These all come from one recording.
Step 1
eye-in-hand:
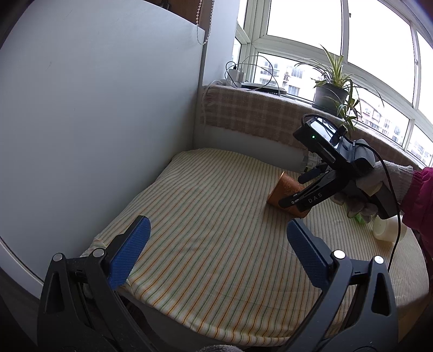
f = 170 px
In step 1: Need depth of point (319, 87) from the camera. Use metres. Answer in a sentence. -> It's 0.492 m away.
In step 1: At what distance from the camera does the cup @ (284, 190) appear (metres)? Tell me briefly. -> Close to 0.282 m.
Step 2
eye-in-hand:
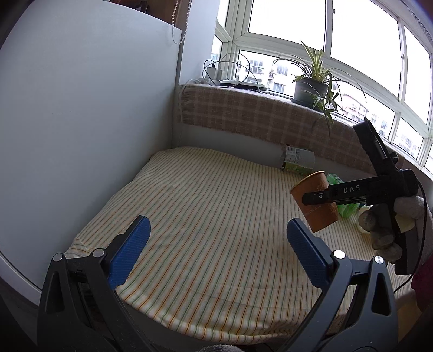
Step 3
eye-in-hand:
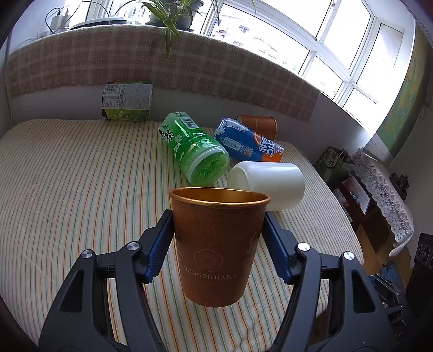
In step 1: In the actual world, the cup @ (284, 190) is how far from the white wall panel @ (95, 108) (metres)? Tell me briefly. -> 0.349 m
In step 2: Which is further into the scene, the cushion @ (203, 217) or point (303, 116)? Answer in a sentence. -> That would be point (303, 116).
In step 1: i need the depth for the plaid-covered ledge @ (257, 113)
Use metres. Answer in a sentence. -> I'd say 0.478 m.
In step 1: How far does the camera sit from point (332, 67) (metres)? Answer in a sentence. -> The camera is 0.432 m from point (332, 67).
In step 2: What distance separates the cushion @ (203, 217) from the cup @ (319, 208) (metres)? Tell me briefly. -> Estimated: 0.190 m.
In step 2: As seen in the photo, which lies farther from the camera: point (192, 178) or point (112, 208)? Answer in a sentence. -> It's point (192, 178).
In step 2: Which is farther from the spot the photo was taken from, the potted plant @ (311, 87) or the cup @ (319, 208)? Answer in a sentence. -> I think the potted plant.
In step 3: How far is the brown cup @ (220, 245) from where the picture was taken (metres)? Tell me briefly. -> 0.083 m, roughly.
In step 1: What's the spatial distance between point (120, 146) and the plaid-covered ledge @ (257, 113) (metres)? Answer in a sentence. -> They're about 0.388 m apart.
